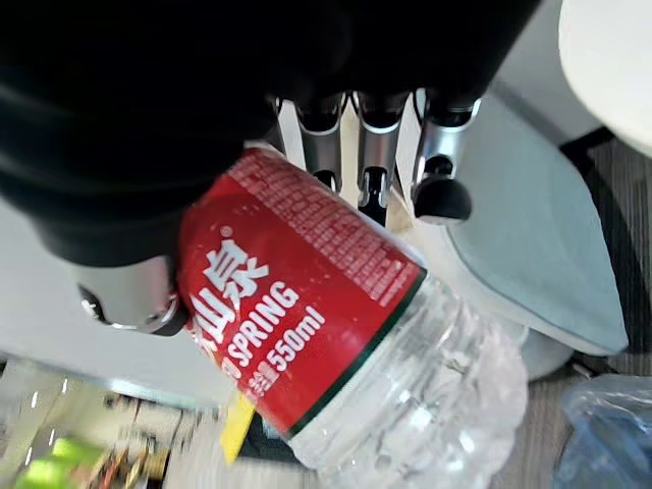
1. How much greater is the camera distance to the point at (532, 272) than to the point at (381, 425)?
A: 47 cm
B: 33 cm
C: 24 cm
B: 33 cm
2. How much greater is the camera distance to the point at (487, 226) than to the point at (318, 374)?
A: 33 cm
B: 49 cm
A: 33 cm
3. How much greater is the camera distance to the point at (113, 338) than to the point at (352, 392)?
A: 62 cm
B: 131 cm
B: 131 cm
